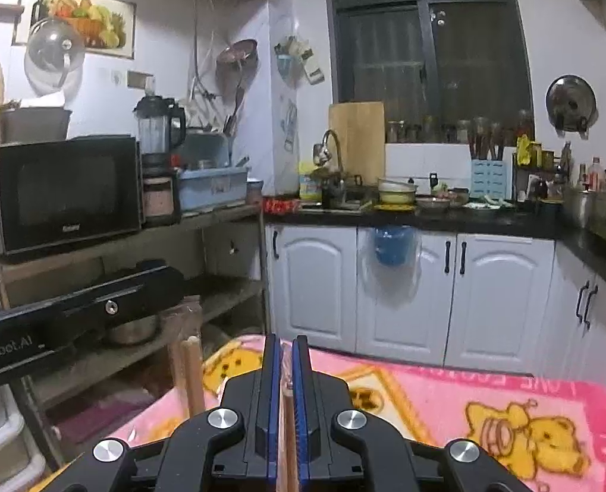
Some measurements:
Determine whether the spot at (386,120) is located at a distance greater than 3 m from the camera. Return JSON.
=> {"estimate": false}
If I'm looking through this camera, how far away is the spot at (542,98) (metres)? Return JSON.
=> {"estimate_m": 1.48}
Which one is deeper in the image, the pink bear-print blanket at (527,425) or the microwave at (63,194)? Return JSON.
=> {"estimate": "microwave"}
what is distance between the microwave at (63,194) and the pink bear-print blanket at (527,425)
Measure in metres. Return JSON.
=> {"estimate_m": 1.07}
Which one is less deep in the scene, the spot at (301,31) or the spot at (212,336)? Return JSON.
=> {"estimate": "spot at (212,336)"}
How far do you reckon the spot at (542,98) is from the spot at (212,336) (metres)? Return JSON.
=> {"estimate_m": 1.96}
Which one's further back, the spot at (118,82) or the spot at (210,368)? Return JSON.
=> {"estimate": "spot at (118,82)"}
